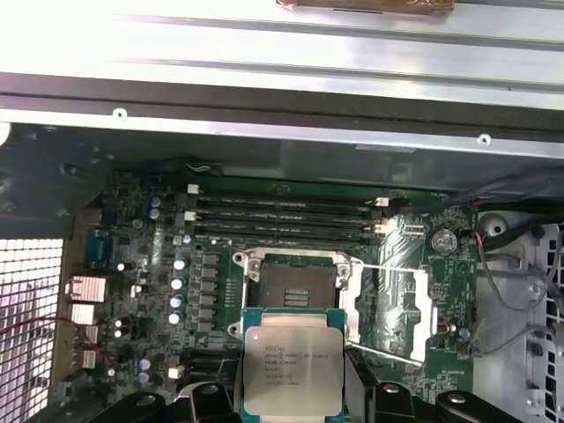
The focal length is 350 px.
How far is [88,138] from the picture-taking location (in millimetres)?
180

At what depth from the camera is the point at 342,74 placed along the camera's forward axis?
1.006 feet

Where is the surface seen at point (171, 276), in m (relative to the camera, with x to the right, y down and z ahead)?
(-0.087, 0.047, 0.272)

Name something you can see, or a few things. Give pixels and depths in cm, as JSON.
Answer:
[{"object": "cpu", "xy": [290, 370], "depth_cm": 14.5}]

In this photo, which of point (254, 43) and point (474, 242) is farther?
point (254, 43)

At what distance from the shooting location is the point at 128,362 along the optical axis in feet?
0.875

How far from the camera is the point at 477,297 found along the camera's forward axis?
0.288m

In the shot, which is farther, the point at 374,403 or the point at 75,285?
the point at 75,285

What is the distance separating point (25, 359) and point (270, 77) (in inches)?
10.64

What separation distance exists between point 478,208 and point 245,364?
244 millimetres

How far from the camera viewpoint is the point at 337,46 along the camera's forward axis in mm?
308

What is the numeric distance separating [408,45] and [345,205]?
0.162 meters

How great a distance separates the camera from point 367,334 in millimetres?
272

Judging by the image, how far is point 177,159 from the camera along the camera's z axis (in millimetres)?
237

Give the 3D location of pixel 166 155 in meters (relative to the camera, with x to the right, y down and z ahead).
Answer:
(-0.075, -0.039, 0.226)

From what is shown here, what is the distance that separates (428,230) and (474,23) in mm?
197

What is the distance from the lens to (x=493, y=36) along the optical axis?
31.1 centimetres

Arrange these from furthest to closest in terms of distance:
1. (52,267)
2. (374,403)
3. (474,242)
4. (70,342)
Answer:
(474,242) → (70,342) → (52,267) → (374,403)
